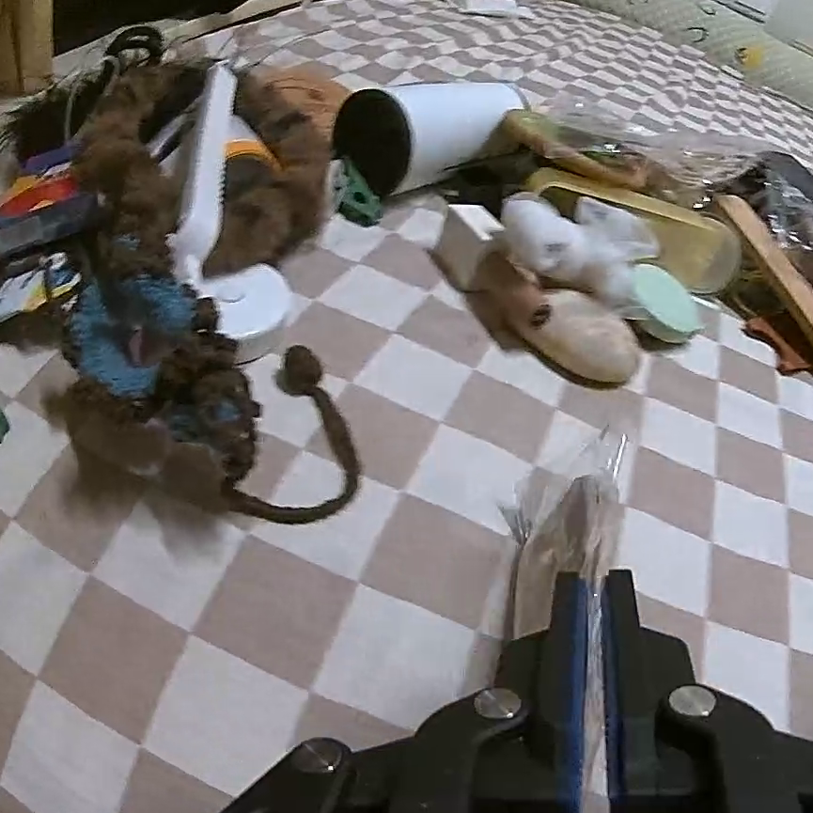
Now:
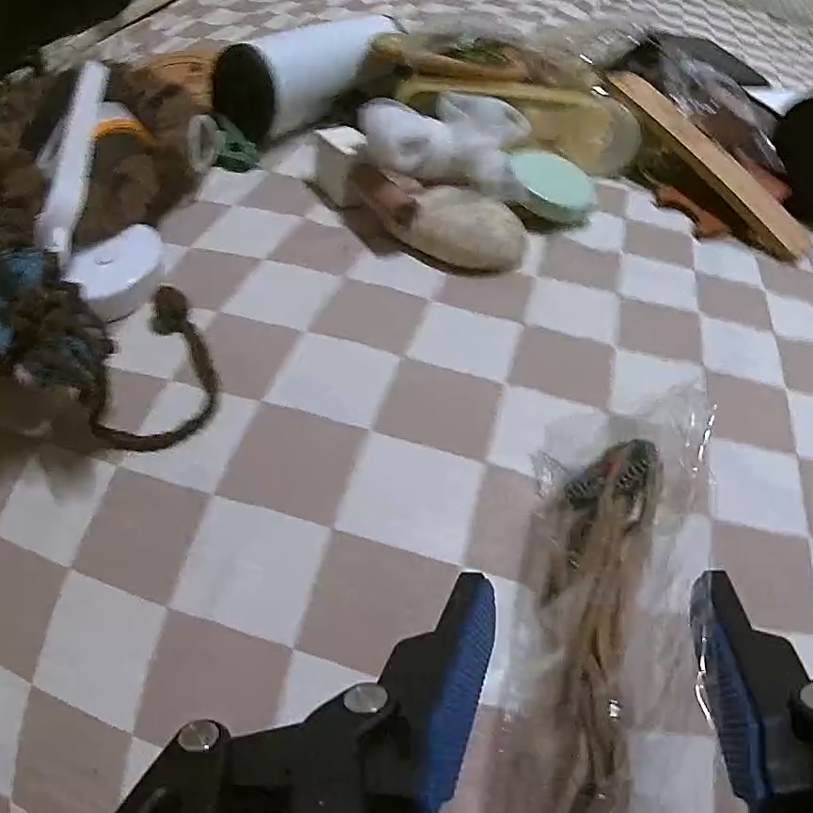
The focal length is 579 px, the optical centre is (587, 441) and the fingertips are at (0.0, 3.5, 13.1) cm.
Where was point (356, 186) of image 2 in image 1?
[485, 273]
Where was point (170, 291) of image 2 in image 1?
[305, 352]
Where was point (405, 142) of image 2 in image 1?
[549, 244]
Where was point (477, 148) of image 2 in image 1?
[609, 261]
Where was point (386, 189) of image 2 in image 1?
[524, 288]
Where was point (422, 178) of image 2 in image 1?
[549, 278]
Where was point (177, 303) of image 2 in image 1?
[311, 366]
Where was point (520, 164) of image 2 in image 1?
[638, 280]
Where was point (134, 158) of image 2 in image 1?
[266, 190]
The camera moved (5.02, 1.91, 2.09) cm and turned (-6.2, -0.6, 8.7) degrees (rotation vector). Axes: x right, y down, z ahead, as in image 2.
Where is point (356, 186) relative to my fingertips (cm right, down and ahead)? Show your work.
Match in image 1: (485, 273)
Lens distortion: too large to triangulate
Depth: about 23.9 cm
Right of the camera: about -10.9 cm
Down from the camera: about -12.1 cm
From the fingertips = (right, down, depth) - fingertips = (-10.9, -12.1, 23.9) - (0.0, 3.5, 13.1) = (-10.9, -15.6, 10.8) cm
Between the fingers? no
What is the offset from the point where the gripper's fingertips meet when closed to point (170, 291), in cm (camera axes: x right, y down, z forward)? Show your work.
Match in image 1: (305, 352)
Lens distortion: too large to triangulate
Depth: about 17.2 cm
Right of the camera: about -15.8 cm
Down from the camera: about -5.7 cm
From the fingertips = (right, down, depth) - fingertips = (-15.8, -5.7, 17.2) - (0.0, 3.5, 13.1) = (-15.8, -9.2, 4.1) cm
Between the fingers? no
